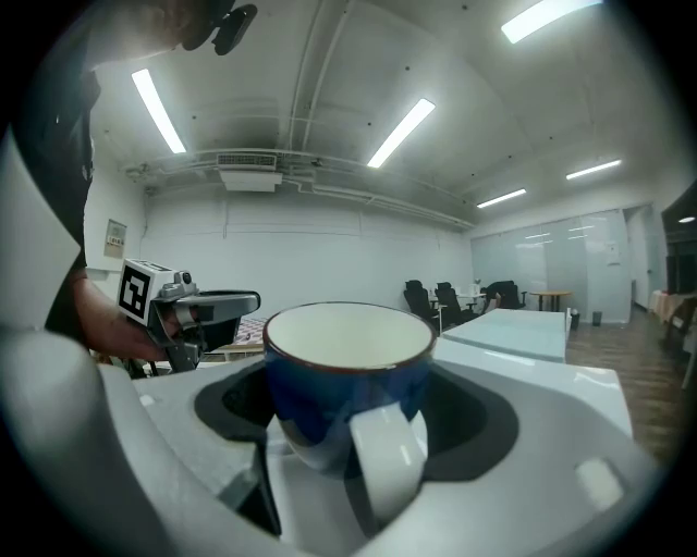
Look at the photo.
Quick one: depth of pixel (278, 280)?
About 293.0 cm.
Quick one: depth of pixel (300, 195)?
About 311.0 cm.
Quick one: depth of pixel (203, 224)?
About 243.7 cm.
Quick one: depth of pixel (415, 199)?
About 405.4 cm.
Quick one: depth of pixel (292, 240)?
About 304.1 cm.
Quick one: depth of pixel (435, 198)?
About 434.5 cm.
